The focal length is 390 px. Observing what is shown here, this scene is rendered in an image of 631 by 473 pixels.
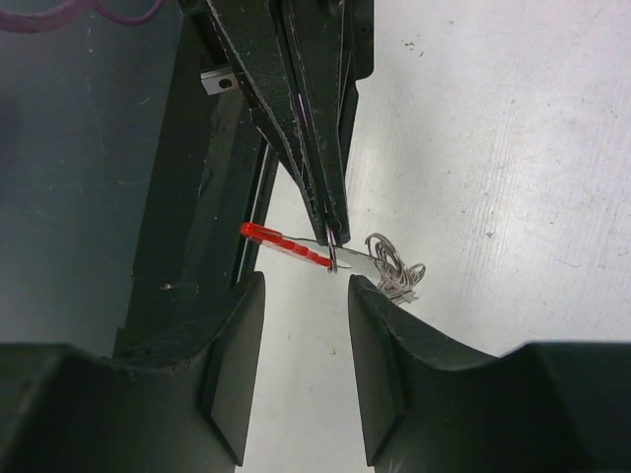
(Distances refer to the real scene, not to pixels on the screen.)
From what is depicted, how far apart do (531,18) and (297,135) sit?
34.1 centimetres

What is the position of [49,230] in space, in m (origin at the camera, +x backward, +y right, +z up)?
(-0.519, -0.356, 0.007)

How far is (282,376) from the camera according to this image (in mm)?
416

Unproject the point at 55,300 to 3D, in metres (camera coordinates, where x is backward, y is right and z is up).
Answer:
(-0.515, -0.345, -0.087)

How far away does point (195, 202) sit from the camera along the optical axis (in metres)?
0.451

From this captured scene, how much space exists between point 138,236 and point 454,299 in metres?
0.368

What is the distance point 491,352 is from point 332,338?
0.495 feet

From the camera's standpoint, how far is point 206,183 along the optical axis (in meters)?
0.447

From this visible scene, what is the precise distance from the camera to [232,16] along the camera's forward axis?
11.7 cm

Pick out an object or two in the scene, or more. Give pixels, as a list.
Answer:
- keyring (295, 248)

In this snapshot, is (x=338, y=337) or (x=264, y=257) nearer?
(x=338, y=337)

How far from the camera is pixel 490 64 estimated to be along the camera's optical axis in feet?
1.179

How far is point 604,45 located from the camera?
0.332 meters

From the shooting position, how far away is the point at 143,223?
0.472m

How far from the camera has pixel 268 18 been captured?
0.389ft

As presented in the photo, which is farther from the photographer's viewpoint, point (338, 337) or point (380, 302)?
point (338, 337)

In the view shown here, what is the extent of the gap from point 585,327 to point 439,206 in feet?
0.533

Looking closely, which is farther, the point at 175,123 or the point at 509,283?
the point at 175,123
